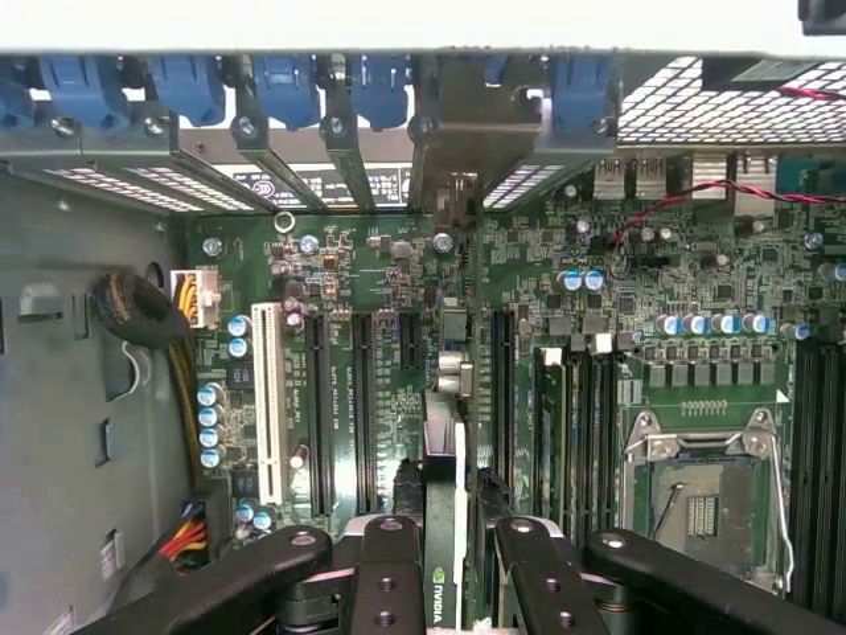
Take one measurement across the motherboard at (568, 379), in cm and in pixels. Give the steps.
Actual span ≈ 27.6 cm
Endpoints: (197, 348), (795, 398)
Span in the image = √((795 − 197)² + (398 − 348)²) = 600 px
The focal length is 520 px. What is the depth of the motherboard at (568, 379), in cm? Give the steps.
Distance = focal length × actual span ÷ span in the image = 520 × 27.6 ÷ 600 = 23.9 cm
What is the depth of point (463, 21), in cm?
7.7
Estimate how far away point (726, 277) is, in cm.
23.6
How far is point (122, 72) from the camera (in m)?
0.11
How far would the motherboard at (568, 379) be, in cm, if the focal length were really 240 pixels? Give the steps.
Distance = focal length × actual span ÷ span in the image = 240 × 27.6 ÷ 600 = 11.0 cm
